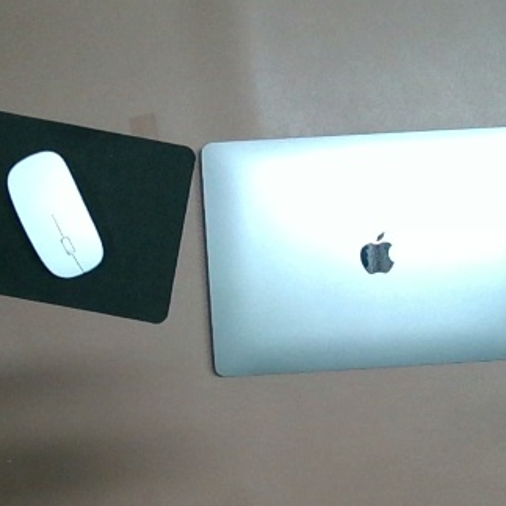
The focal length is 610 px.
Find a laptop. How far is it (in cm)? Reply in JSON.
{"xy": [386, 248], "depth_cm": 54.6}
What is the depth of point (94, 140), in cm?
53.4
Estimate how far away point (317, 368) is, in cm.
56.0
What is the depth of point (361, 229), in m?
0.54
